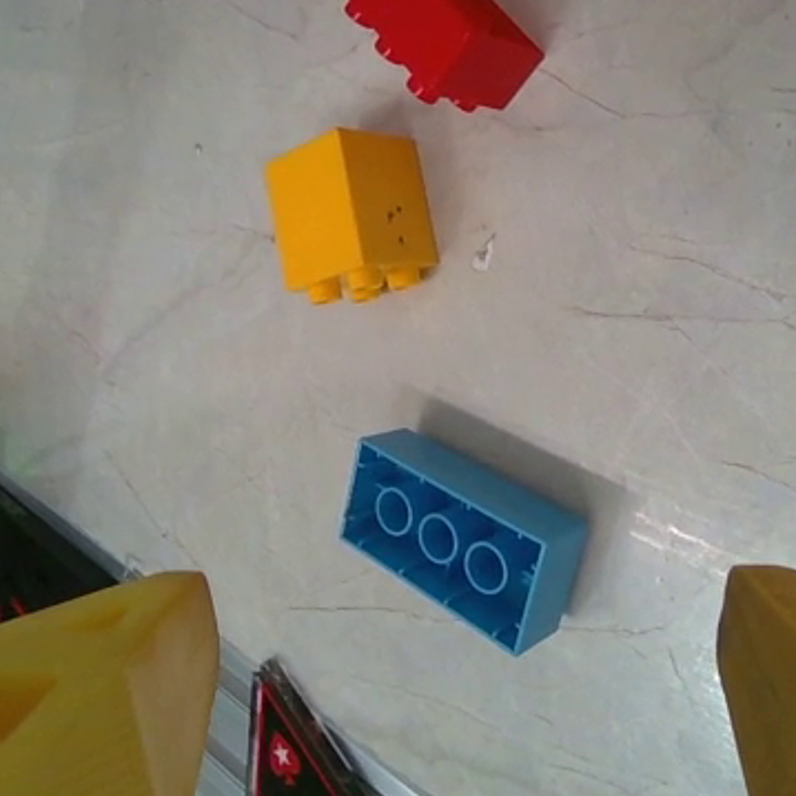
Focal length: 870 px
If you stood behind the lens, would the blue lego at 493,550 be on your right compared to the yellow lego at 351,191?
Yes
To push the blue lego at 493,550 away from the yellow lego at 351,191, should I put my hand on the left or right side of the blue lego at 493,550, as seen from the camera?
Left
